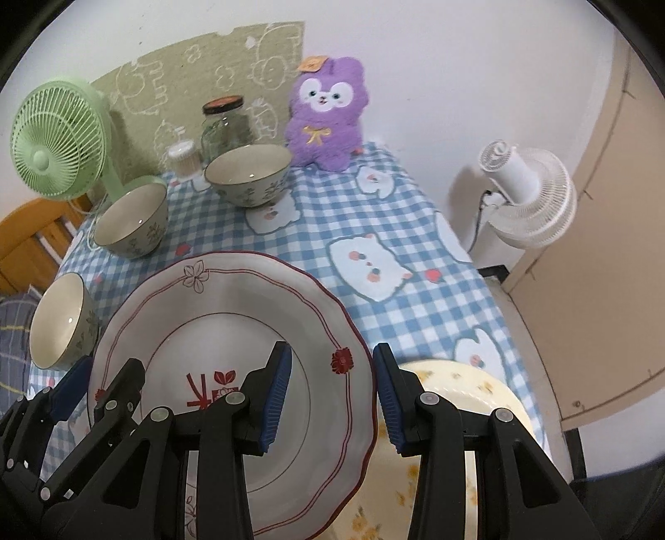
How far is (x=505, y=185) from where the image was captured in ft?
1.46

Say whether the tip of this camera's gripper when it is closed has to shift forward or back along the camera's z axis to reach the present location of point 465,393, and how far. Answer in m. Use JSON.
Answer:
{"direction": "forward", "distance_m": 0.037}

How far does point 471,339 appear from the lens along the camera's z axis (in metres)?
0.24

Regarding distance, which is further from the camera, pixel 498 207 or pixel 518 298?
pixel 518 298

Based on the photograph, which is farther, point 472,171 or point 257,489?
point 472,171

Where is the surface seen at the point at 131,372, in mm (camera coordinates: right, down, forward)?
(-104, 46, 98)

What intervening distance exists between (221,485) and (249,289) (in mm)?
122

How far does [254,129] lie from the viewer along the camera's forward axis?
428 millimetres

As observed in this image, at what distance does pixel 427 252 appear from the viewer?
0.31 metres

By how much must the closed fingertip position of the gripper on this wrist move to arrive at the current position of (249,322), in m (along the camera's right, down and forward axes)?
(-0.052, -0.013, 0.027)

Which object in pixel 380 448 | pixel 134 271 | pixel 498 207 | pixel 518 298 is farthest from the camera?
pixel 518 298

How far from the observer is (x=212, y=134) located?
334 millimetres

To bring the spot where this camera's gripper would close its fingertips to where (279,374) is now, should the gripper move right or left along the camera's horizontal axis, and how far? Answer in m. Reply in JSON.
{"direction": "left", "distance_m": 0.021}

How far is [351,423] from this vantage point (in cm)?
11.0

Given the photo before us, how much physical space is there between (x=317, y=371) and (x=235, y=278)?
0.251 ft

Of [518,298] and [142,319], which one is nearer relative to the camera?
[142,319]

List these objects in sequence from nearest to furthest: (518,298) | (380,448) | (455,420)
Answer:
(455,420) < (380,448) < (518,298)

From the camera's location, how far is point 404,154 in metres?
0.55

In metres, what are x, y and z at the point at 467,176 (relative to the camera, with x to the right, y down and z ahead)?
(0.405, -0.322, 0.630)

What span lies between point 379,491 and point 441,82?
687 millimetres

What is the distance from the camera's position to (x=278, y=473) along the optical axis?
0.12m

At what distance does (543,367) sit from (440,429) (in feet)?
4.51

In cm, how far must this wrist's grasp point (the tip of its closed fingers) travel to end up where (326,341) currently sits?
0.9

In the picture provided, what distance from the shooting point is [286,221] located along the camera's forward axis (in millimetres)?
334

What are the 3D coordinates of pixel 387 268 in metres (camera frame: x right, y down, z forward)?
(0.067, -0.019, 0.294)

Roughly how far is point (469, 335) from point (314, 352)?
0.19 meters

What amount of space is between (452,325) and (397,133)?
461 millimetres
